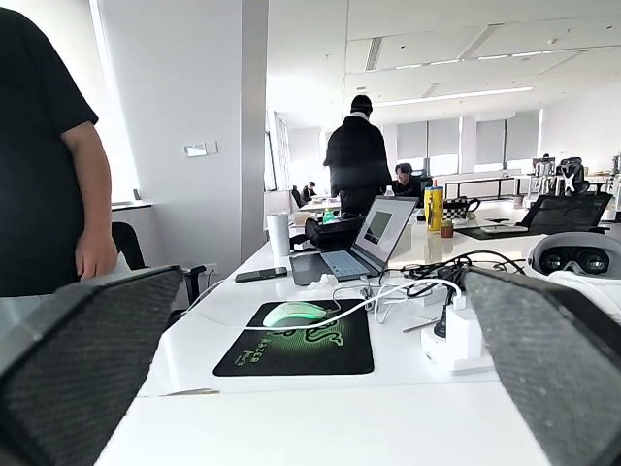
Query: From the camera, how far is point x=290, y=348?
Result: Roughly 19.3 inches.
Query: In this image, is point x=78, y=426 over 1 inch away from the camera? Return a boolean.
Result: True
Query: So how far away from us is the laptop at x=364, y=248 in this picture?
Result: Roughly 39.4 inches.
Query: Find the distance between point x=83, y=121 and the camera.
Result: Roughly 30.8 inches.
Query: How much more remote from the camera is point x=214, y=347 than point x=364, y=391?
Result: Roughly 5.7 inches.
